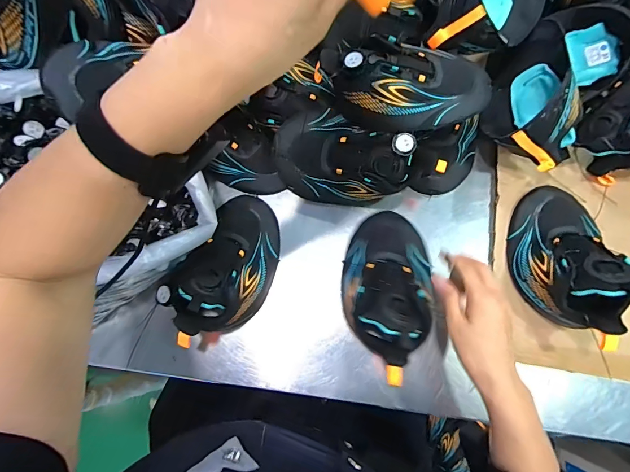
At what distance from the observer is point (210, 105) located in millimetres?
220

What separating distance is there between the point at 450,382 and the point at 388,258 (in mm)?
173

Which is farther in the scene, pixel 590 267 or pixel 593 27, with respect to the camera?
pixel 593 27

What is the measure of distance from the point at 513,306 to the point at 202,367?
0.406m

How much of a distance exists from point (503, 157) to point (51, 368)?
1.827 ft

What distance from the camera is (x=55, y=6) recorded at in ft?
1.204

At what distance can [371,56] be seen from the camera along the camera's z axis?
1.369ft

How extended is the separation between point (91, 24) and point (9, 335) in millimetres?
348

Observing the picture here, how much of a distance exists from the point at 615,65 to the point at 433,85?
0.996ft

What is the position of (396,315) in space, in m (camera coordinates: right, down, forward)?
(0.089, 0.086, 0.395)

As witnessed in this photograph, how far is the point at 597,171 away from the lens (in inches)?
19.21

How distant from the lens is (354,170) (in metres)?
0.454

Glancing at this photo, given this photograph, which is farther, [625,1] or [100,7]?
[625,1]

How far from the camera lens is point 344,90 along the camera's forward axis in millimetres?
427

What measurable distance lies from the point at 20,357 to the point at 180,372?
0.859 ft

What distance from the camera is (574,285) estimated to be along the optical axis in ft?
1.300

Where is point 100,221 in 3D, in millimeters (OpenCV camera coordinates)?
(-144, -10, 244)

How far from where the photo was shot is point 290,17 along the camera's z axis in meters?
0.198

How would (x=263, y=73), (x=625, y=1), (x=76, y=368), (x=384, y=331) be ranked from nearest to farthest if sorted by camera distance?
(x=263, y=73)
(x=76, y=368)
(x=384, y=331)
(x=625, y=1)

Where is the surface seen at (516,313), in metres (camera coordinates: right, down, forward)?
(0.259, 0.100, 0.466)

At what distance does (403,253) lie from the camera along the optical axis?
468 millimetres

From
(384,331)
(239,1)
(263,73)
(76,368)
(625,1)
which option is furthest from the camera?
(625,1)

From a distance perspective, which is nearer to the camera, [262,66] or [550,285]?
[262,66]
